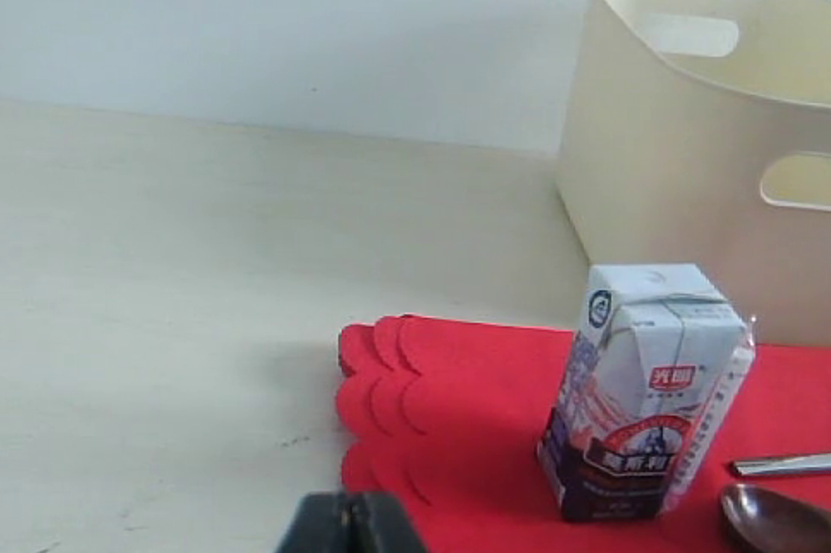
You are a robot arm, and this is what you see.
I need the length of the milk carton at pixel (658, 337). In the real world, the longest dimension of the milk carton at pixel (658, 337) is about 4.2 inches.
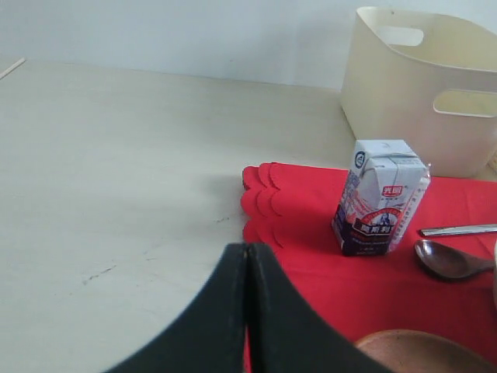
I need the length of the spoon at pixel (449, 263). In the real world, the longest dimension of the spoon at pixel (449, 263) is about 2.4 inches.
